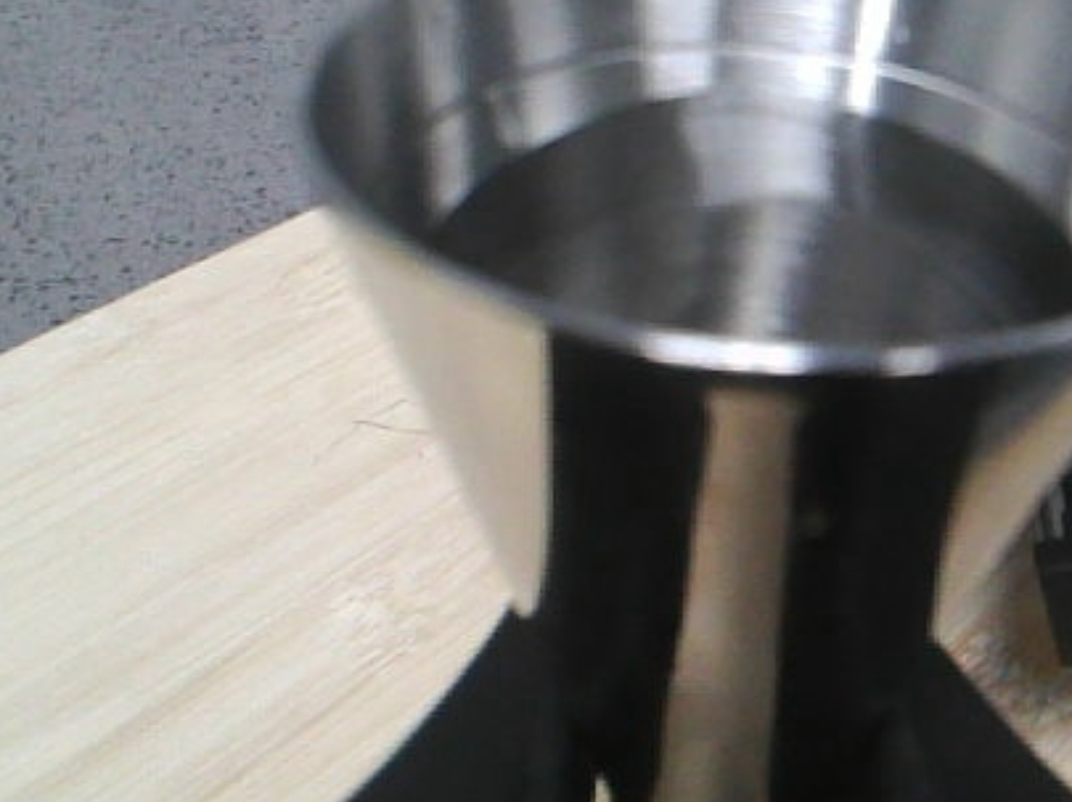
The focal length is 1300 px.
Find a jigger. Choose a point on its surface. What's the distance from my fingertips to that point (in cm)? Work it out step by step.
Where the fingertips would meet: pixel (709, 635), depth ≈ 11.6 cm
Jigger: pixel (774, 236), depth ≈ 9.8 cm
Forward = object depth - fingertip depth = 9.8 - 11.6 = -1.8 cm
Right of the fingertips ≈ 0.5 cm
Down from the fingertips ≈ -3.5 cm
Total distance = √(forward² + right² + down²) = √((-1.8)² + 0.5² + (-3.5)²) = 4.0 cm
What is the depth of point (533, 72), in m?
0.091
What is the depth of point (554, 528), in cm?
6.5
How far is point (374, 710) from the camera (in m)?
0.204
